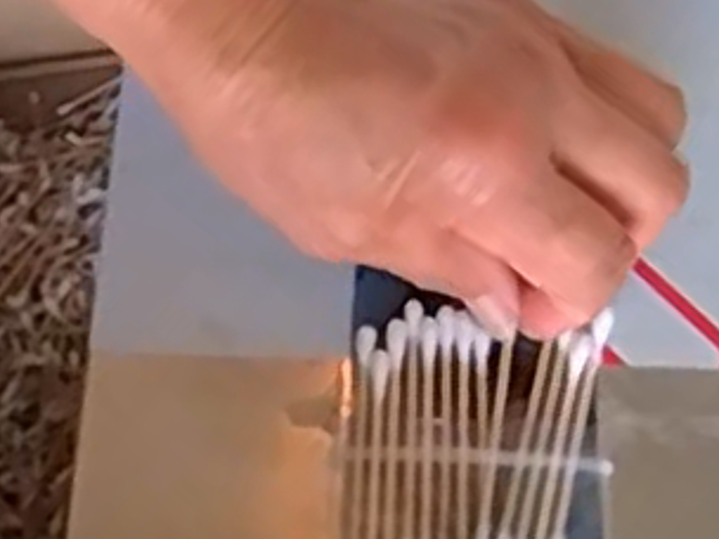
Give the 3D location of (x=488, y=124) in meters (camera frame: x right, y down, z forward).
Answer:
(0.027, -0.030, 0.298)

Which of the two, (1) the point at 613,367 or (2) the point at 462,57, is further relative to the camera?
(1) the point at 613,367

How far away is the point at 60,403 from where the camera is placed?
2.535ft

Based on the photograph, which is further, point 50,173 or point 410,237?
point 50,173

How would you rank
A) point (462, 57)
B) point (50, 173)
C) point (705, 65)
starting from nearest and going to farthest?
point (462, 57) → point (705, 65) → point (50, 173)

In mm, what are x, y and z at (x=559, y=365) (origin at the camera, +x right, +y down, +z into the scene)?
(49, 23, 355)

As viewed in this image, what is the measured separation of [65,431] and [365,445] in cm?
45.4

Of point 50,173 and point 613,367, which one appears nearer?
point 613,367

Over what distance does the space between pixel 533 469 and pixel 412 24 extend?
111 millimetres

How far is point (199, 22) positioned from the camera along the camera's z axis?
0.31 meters

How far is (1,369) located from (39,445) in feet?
0.15

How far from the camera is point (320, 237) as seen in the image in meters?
0.32

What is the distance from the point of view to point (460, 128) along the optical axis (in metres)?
0.30

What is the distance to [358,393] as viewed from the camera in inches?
14.03

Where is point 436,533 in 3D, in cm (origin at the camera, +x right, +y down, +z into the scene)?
(1.8, 6.1, 34.3)

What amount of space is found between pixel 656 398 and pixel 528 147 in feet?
0.28

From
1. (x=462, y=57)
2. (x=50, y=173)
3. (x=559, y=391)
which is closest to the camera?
(x=462, y=57)

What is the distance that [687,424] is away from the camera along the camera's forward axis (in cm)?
35.4

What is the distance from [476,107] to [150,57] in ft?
0.24

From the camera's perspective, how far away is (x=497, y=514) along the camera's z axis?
0.34 m

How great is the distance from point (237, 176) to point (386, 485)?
3.27 inches

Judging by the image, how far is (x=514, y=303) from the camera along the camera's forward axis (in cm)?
34.7

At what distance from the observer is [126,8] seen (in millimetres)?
310
